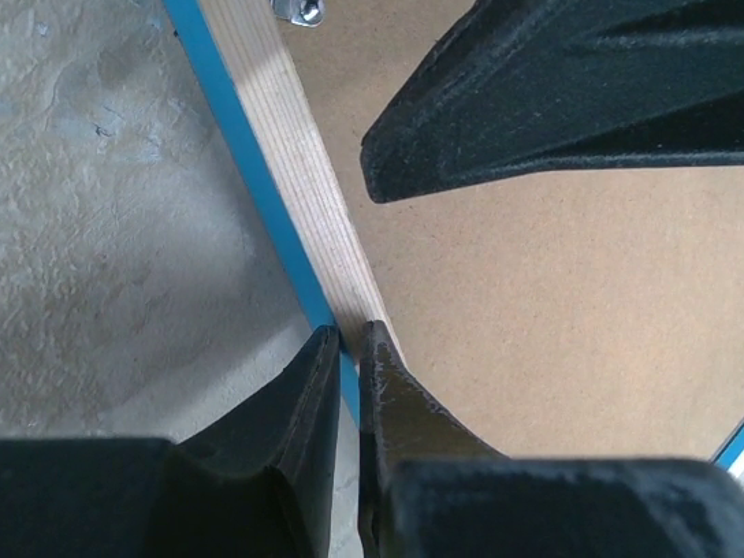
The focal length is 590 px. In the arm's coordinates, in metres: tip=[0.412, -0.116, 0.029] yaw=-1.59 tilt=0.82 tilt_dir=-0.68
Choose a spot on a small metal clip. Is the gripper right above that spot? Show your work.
Small metal clip: at (296, 4)
Going straight down, the gripper lands at: (320, 314)
Offset right in the image ~ -0.009 m
Offset up in the image ~ 0.078 m
Image right, in the arm's axes = (cos(yaw), sin(yaw)) = (cos(-1.59), sin(-1.59)) = (-0.019, -1.000)
Image up, in the arm's axes = (-sin(yaw), cos(yaw)) = (1.000, -0.019)
Move = offset right * image right + offset up * image up = -0.009 * (-0.019, -1.000) + 0.078 * (1.000, -0.019) = (0.078, 0.008) m
Target = tip + move = (0.412, -0.116) + (0.078, 0.008) = (0.490, -0.108) m
Length of the move = sqrt(0.078**2 + 0.008**2) = 0.078 m
Lined up (within 0.02 m)? 0.078 >= 0.02, so no
